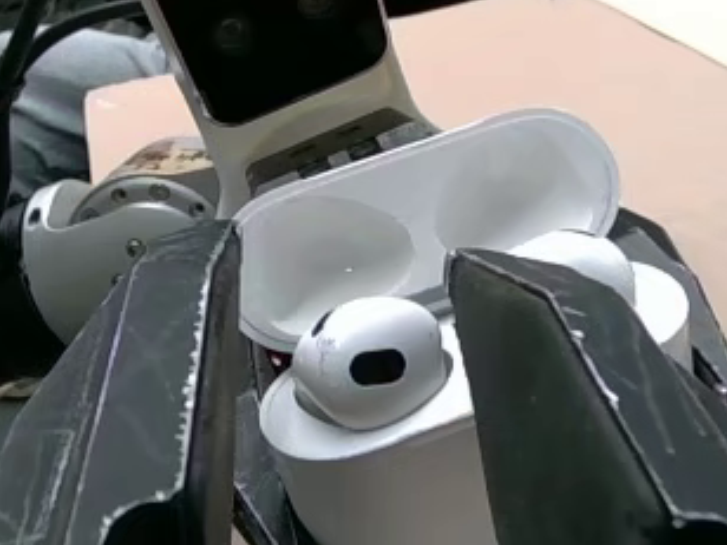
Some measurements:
Compare the spot at pixel (197, 314) with the single earbud @ (359, 357): which one is closer to the camera? the spot at pixel (197, 314)
Compare the spot at pixel (378, 397) with the spot at pixel (603, 340): which one is closer to the camera? the spot at pixel (603, 340)
Compare the spot at pixel (591, 291) with the spot at pixel (400, 270): which one is closer to the camera? the spot at pixel (591, 291)
Compare the spot at pixel (22, 336) with the spot at pixel (473, 208): which one is closer to the camera? the spot at pixel (473, 208)
Straight-line distance, the spot at pixel (473, 208) to the single earbud @ (359, 357)? about 2.1 inches
how far is the spot at pixel (22, 336) from the spot at pixel (603, 340) in real life about 9.9 inches
